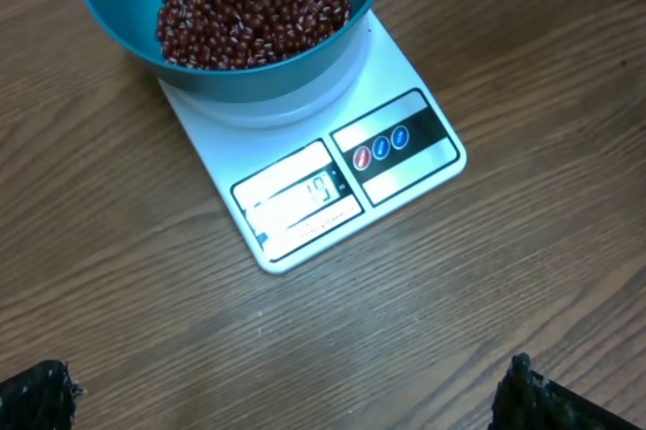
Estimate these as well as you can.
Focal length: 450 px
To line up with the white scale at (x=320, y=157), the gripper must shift right.
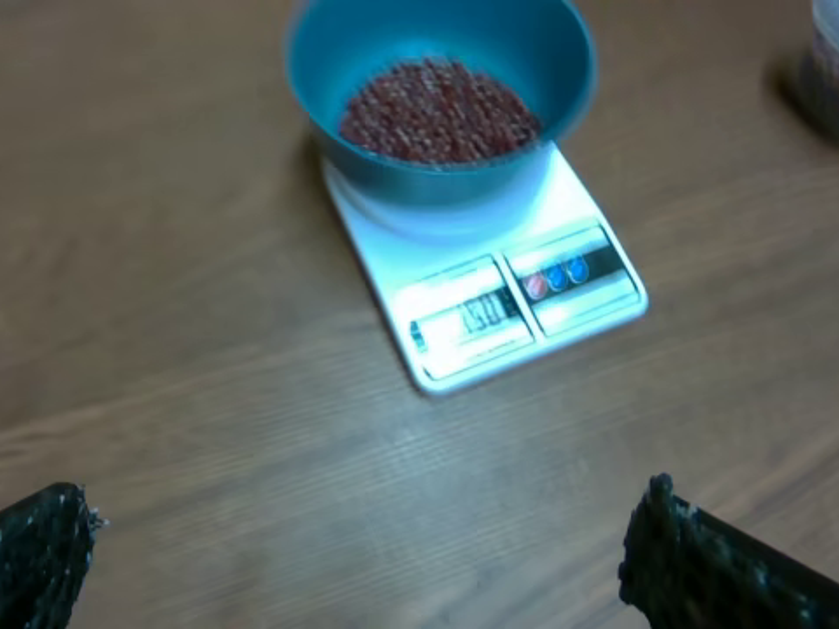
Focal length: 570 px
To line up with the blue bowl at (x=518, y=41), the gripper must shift right.
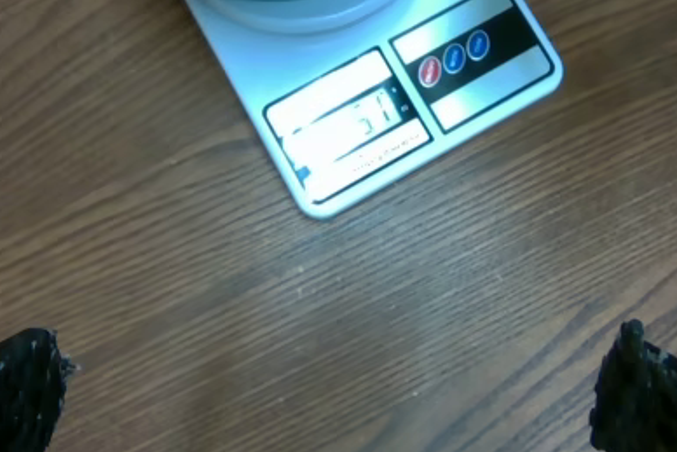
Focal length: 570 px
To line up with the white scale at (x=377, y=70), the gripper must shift right.
